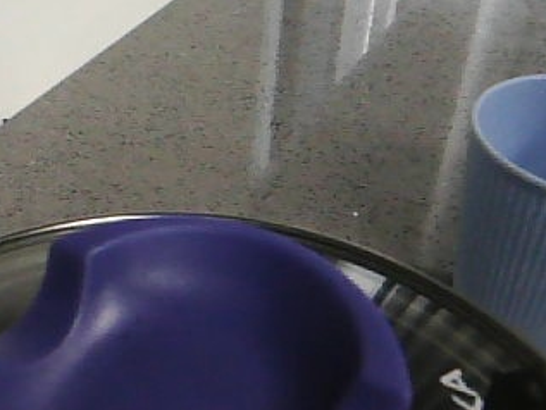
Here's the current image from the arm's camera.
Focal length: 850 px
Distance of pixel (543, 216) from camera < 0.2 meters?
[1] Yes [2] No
[2] No
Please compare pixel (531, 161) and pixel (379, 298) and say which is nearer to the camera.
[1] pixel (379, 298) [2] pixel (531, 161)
[1] pixel (379, 298)
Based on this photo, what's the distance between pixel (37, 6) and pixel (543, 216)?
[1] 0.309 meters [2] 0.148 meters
[1] 0.309 meters
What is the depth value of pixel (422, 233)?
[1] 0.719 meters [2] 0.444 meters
[2] 0.444 meters
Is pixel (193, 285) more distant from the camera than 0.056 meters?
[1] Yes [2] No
[1] Yes
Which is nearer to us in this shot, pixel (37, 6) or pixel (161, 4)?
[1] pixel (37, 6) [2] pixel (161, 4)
[1] pixel (37, 6)
